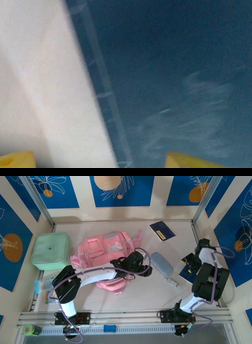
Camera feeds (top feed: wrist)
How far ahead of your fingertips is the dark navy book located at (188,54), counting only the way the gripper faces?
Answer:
About 3.7 cm, forward only.
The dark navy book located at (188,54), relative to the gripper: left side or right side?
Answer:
From what I can see, right.
